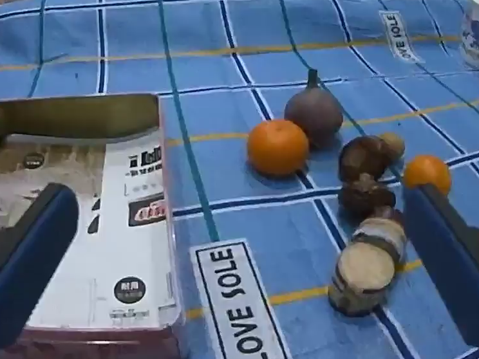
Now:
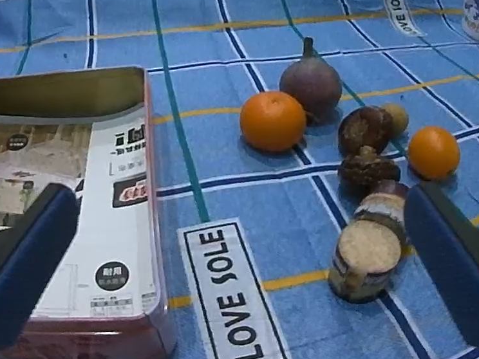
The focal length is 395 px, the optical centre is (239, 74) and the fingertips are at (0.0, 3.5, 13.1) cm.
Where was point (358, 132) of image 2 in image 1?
[357, 160]
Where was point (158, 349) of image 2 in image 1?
[174, 356]
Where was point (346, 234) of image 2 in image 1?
[345, 254]
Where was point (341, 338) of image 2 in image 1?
[339, 348]
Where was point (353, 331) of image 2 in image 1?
[350, 342]
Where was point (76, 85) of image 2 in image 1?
[91, 108]
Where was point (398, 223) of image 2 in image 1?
[392, 245]
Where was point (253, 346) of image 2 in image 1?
[260, 354]
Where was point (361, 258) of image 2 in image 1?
[358, 276]
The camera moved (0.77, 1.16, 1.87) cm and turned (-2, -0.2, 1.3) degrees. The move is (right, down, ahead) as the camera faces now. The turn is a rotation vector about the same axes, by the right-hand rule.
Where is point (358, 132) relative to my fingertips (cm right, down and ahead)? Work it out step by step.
In image 1: (357, 160)
Lens distortion: too large to triangulate
Estimated depth: about 26.6 cm
Right of the camera: about 8.4 cm
Down from the camera: about 4.1 cm
From the fingertips = (right, down, depth) - fingertips = (8.4, 4.1, 26.6) - (0.0, 3.5, 13.1) = (8.4, 0.6, 13.5) cm
Between the fingers? no
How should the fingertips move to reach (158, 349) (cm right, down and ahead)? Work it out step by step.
In image 1: (174, 356)
Lens distortion: too large to triangulate
Estimated depth: about 13.8 cm
Right of the camera: about -3.5 cm
Down from the camera: about 11.9 cm
From the fingertips = (right, down, depth) - fingertips = (-3.5, 11.9, 13.8) - (0.0, 3.5, 13.1) = (-3.5, 8.4, 0.7) cm
Between the fingers? no
